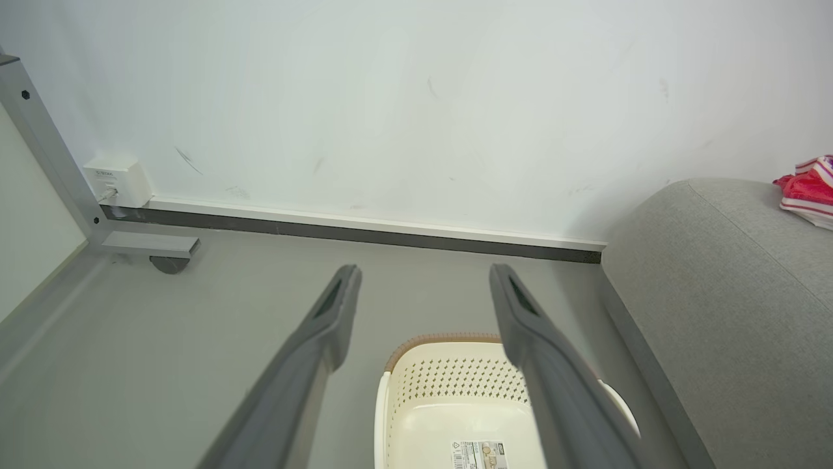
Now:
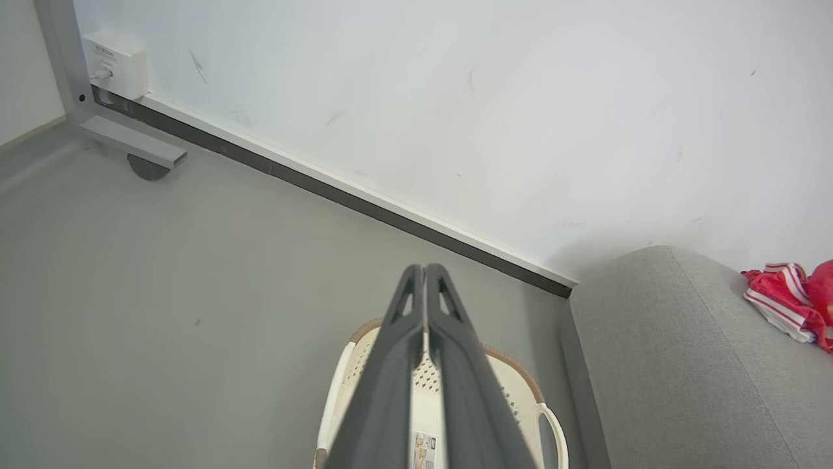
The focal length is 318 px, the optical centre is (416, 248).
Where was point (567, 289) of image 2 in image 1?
[597, 254]
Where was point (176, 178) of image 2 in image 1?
[197, 264]
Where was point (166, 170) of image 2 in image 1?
[186, 260]
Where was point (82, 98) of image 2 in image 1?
[96, 220]
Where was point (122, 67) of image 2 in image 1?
[123, 182]
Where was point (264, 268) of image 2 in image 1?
[295, 323]
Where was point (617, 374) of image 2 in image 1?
[671, 327]
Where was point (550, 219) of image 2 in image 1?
[556, 191]
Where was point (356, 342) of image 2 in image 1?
[392, 371]
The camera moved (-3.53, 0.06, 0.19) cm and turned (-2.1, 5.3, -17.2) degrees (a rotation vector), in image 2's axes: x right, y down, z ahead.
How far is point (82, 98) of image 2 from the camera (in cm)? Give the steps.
In image 1: (96, 220)
Lens distortion: too large to triangulate
Estimated depth ≈ 50.7 cm
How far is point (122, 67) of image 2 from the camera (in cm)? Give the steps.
In image 1: (123, 182)
Lens distortion: too large to triangulate
Estimated depth ≈ 56.1 cm
